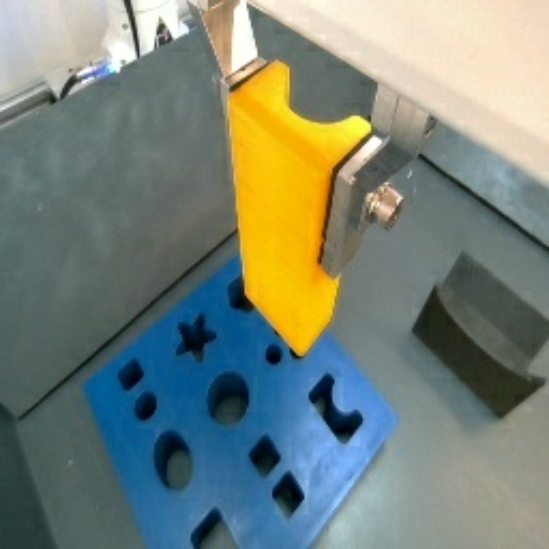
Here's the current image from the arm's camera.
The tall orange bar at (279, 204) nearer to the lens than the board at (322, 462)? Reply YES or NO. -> YES
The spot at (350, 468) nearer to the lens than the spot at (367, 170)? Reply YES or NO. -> NO
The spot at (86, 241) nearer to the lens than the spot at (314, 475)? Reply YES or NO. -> NO
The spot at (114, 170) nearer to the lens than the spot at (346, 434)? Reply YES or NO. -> NO
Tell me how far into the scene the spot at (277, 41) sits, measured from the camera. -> 0.576 meters
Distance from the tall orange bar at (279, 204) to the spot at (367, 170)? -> 0.037 meters
